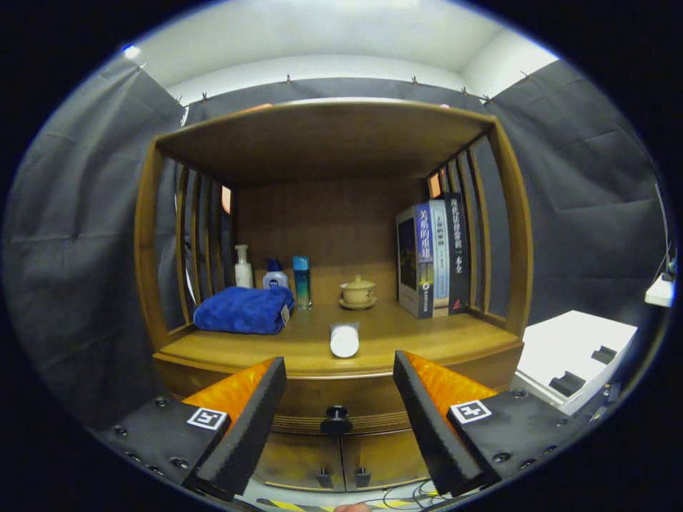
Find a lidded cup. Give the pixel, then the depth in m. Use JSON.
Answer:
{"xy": [358, 291], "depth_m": 0.536}

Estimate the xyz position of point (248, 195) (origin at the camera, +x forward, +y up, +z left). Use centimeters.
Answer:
(63.0, 20.6, 27.2)

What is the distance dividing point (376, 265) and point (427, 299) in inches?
8.86

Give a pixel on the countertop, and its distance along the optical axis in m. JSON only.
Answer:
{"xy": [403, 334], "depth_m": 0.357}

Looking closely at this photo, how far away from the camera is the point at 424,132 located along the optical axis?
0.342 meters

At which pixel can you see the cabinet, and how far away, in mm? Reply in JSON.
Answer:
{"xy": [161, 235], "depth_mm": 928}

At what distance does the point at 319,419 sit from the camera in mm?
238

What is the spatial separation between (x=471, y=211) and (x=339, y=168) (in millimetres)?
324

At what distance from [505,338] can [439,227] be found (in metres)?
0.264

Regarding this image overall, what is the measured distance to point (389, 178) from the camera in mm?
609

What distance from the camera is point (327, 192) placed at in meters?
0.627

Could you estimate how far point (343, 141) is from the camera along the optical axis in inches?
15.17

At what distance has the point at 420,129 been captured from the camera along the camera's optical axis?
33.3 centimetres

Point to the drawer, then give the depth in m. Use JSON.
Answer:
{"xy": [331, 398], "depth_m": 0.240}

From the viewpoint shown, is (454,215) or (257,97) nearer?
(454,215)

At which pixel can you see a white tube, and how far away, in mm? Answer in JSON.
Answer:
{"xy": [344, 340], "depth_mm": 289}

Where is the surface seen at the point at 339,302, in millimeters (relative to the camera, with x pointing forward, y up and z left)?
(630, -147, 7)

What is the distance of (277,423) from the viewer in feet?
0.775

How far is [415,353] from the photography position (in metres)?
0.277

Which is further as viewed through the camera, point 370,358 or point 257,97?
point 257,97

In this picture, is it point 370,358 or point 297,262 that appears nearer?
point 370,358

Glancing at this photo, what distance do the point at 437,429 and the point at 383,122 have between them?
41.8cm
